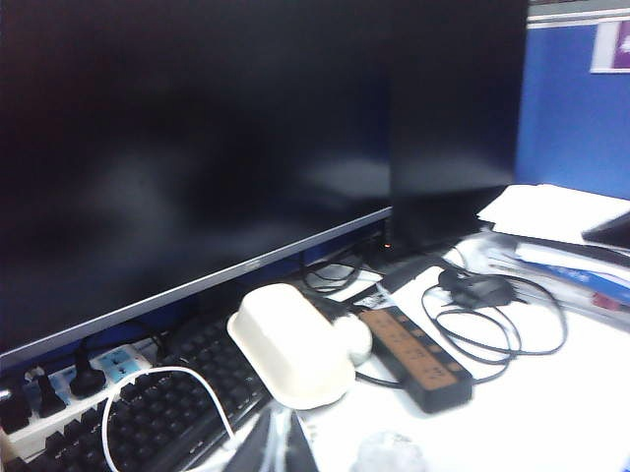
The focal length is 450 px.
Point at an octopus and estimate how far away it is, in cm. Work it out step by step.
Position in the image: (390, 454)
Edges: (358, 451), (421, 451)
Span in the image = 421 − 358 = 63 px
Real span ≈ 6.0 cm
Distance = focal length × real span ÷ span in the image = 450 × 6.0 ÷ 63 = 42.9 cm
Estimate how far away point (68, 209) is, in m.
0.435
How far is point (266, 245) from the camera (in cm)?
62.3
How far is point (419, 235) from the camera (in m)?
0.864
